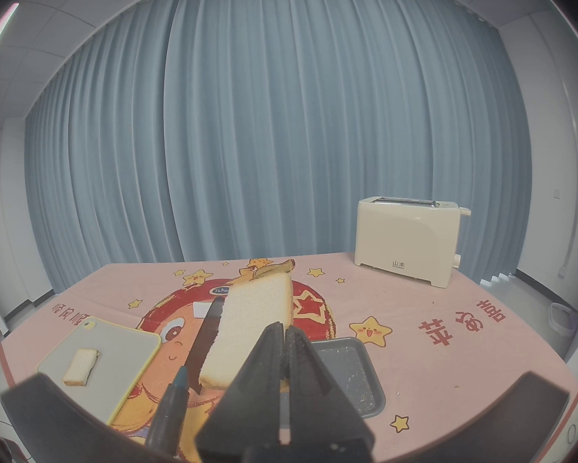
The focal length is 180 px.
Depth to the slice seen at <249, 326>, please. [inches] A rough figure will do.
roughly 4 in
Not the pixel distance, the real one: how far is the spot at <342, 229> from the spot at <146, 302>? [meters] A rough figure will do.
roughly 0.95 m
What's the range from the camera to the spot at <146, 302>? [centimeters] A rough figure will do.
roughly 32 cm
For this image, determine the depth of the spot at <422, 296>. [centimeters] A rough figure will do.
roughly 28 cm
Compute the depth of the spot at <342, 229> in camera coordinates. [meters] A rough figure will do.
roughly 1.01 m
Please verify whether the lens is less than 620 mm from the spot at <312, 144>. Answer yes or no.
no
